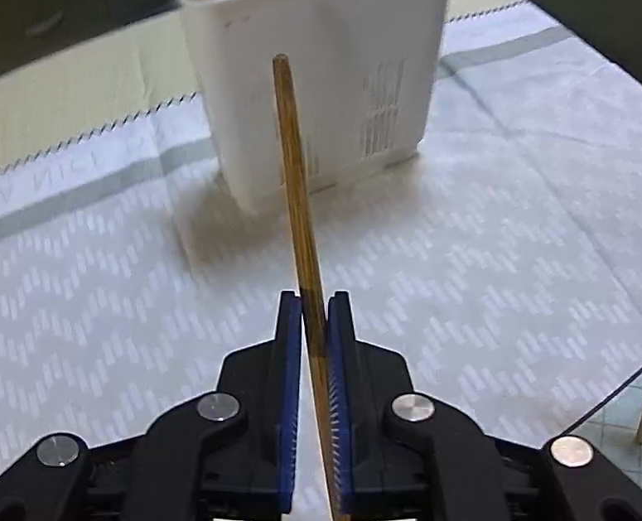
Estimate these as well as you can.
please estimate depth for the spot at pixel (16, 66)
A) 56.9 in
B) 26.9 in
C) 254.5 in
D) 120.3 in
A) 56.9 in
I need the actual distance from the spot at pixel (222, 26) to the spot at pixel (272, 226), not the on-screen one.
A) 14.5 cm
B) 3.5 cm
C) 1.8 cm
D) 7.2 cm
A) 14.5 cm
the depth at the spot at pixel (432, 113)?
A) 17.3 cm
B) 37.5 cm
B) 37.5 cm
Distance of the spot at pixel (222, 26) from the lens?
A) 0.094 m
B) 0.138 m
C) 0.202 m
C) 0.202 m
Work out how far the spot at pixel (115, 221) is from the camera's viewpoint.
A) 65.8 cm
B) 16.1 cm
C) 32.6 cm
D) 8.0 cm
C) 32.6 cm
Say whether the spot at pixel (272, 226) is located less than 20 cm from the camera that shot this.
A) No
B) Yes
A) No
